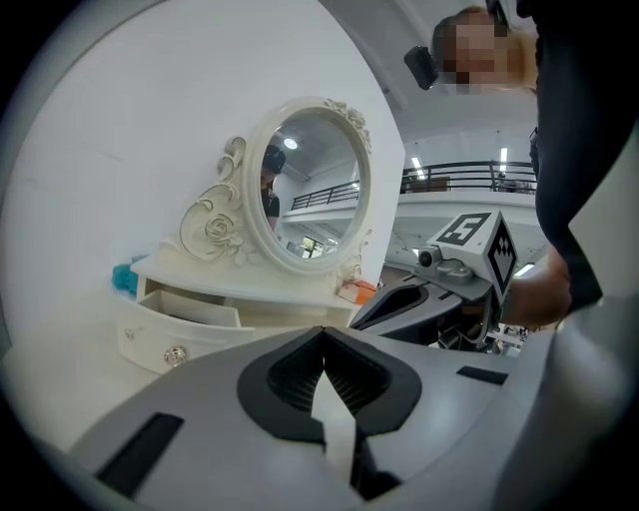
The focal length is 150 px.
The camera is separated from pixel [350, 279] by 23.9 inches.
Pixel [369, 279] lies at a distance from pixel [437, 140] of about 182.6 inches.
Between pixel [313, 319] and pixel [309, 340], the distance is 17.2 inches.
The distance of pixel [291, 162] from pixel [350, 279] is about 19.2 inches.
